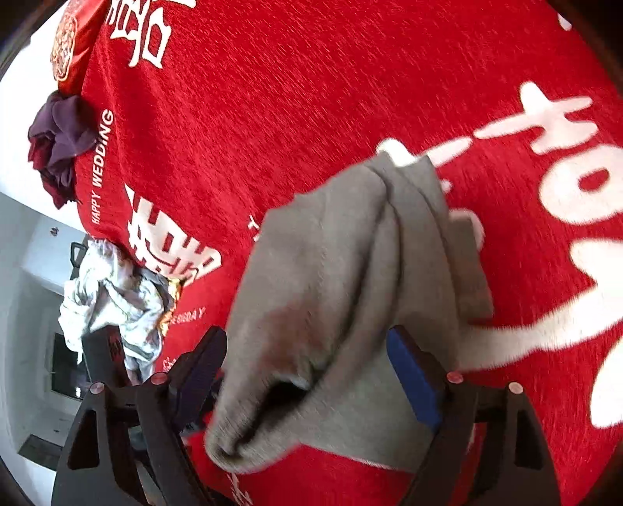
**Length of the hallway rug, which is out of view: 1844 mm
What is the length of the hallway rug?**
1844 mm

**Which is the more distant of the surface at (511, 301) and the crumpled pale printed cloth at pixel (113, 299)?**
The crumpled pale printed cloth at pixel (113, 299).

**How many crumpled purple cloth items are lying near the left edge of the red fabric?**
There is one crumpled purple cloth item.

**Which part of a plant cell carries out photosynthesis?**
The chloroplast

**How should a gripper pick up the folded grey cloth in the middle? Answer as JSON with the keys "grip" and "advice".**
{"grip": "gentle pinch", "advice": "Close on a thick fold and lift slowly so the cloth stays folded and the red fabric underneath isn't caught."}

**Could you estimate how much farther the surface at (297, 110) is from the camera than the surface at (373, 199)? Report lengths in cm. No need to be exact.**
3 centimetres.

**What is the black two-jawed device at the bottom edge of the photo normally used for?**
Gripping and picking up objects

